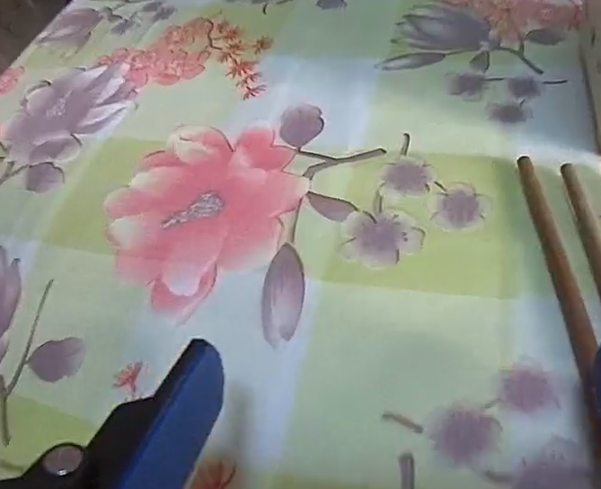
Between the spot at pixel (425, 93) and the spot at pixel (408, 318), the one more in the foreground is the spot at pixel (408, 318).
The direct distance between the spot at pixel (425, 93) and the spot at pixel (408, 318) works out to 10.1 centimeters.
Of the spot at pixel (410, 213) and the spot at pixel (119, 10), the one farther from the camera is the spot at pixel (119, 10).
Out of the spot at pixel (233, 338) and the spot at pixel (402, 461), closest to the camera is the spot at pixel (402, 461).
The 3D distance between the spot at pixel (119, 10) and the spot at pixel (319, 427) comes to 29.1 centimeters.
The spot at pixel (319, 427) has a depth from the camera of 13.9 centimeters.
